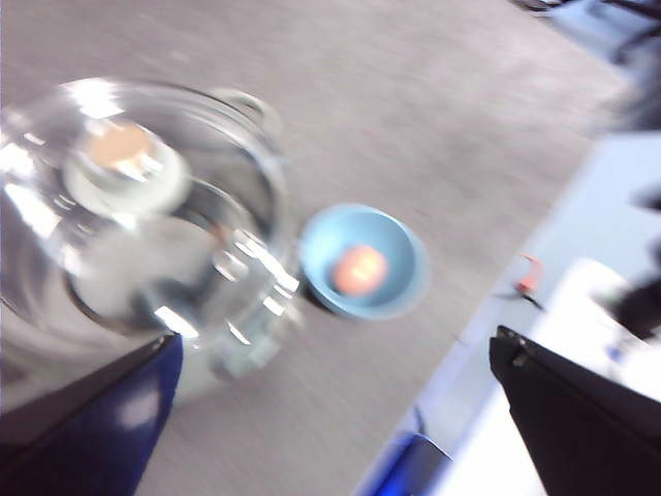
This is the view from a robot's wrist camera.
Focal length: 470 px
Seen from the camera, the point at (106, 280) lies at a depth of 42 centimetres.
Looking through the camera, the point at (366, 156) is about 59 centimetres away.
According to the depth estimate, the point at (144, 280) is 43 centimetres from the camera.
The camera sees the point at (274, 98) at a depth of 61 centimetres.
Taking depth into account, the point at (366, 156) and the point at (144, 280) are 31 centimetres apart.
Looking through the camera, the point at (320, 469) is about 40 centimetres away.
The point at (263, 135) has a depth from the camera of 41 centimetres.
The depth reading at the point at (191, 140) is 42 centimetres.
